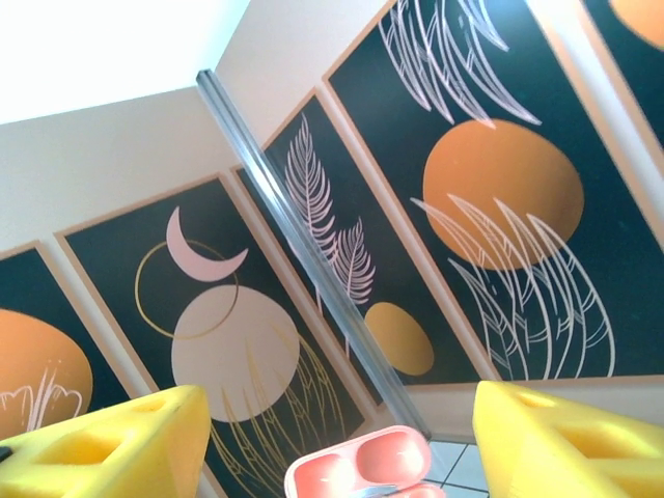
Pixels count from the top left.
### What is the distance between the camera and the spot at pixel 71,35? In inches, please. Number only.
24

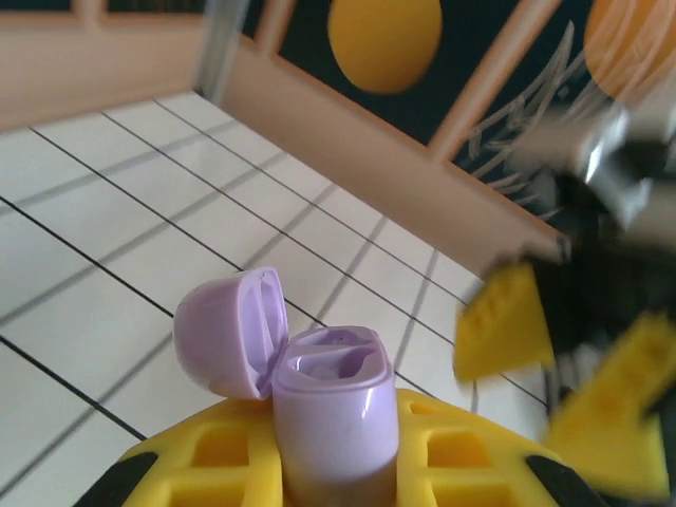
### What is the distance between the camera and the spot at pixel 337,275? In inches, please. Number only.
21

